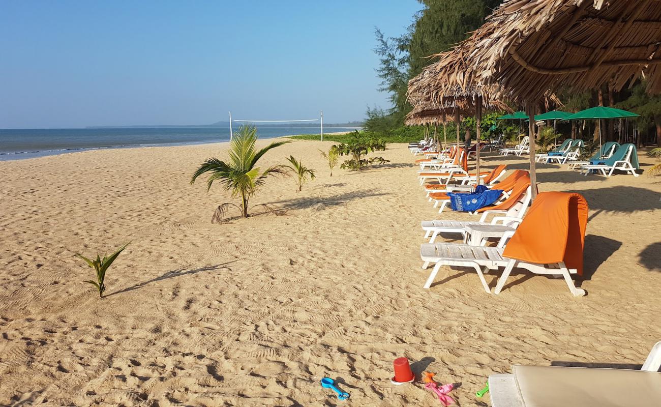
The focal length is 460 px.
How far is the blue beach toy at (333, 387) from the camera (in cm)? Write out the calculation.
Endpoints: (321, 378), (348, 398)
Physical size ≈ 19.0 cm
Apparent size = √((348 - 321)² + (398 - 378)²) = 34 px
Depth = focal length · physical size / apparent size = 460 · 19.0 / 34 = 257.1 cm
